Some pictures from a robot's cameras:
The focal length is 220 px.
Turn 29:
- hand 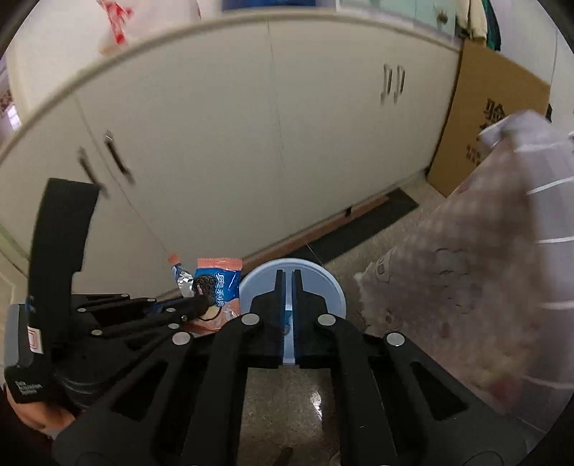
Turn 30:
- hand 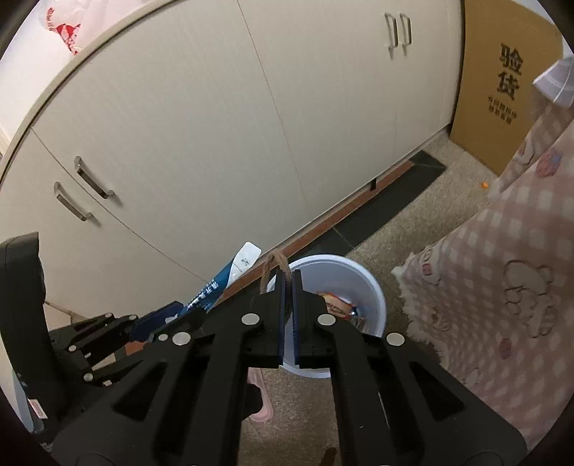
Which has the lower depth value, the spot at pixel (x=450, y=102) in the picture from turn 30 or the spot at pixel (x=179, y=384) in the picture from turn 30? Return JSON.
{"answer": "spot at pixel (x=179, y=384) in the picture from turn 30"}
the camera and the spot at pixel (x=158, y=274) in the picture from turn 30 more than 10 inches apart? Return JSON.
{"answer": true}
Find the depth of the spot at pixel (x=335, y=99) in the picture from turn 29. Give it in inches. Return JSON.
{"answer_in": 19.3}
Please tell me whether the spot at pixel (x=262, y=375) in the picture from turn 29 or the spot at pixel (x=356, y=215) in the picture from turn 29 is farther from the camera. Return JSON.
{"answer": "spot at pixel (x=356, y=215) in the picture from turn 29"}
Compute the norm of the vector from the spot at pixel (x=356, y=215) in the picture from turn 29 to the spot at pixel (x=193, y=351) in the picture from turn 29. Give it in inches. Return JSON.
{"answer_in": 37.0}
